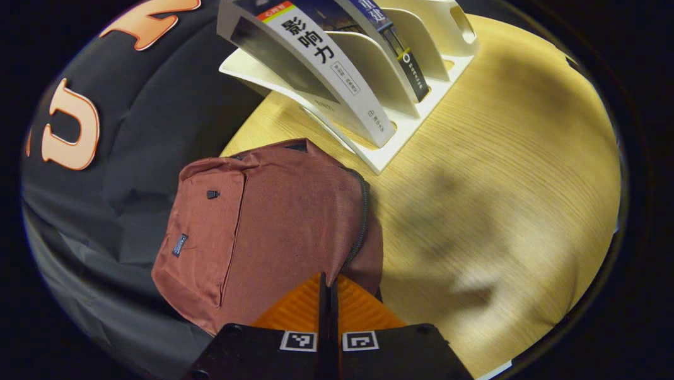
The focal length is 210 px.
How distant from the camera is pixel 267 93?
487 mm

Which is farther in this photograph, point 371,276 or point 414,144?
point 414,144

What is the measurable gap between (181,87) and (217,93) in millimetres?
103

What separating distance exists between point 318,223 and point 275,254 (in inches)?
2.36

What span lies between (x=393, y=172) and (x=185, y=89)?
50.2cm

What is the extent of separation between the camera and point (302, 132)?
0.34 metres

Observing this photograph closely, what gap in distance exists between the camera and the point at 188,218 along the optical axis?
10.53 inches

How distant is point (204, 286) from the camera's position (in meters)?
0.20

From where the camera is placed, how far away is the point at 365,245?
171mm

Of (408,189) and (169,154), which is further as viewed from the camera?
(169,154)

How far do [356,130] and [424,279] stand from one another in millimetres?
207

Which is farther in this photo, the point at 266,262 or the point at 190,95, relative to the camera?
the point at 190,95

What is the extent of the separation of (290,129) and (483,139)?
0.33 m

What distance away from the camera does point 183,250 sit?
0.802 ft

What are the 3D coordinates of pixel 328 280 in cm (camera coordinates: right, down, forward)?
(-0.5, 7.2, 12.8)

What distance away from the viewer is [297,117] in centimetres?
37.2

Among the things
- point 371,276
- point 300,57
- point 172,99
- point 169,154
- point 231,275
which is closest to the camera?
point 300,57

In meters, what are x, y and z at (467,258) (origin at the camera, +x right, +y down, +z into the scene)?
(0.121, 0.069, 0.147)

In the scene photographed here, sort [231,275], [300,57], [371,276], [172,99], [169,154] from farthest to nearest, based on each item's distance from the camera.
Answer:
[169,154] > [172,99] > [231,275] > [371,276] > [300,57]

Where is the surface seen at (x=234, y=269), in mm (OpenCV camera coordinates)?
(-123, 110, 204)

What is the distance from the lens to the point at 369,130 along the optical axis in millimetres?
210

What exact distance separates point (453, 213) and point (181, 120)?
0.59 m

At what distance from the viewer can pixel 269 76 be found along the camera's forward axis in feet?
0.88
